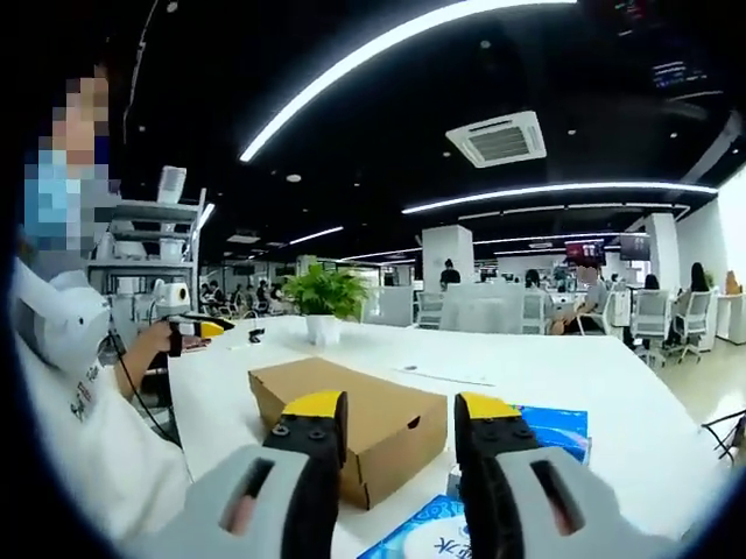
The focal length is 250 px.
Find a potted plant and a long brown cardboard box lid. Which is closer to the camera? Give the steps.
Potted plant: at (328, 296), depth: about 94.2 cm
Long brown cardboard box lid: at (385, 407), depth: about 26.9 cm
Depths: 26.9 < 94.2
Answer: long brown cardboard box lid
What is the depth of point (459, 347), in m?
0.899
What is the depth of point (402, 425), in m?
0.225
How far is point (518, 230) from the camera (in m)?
5.394
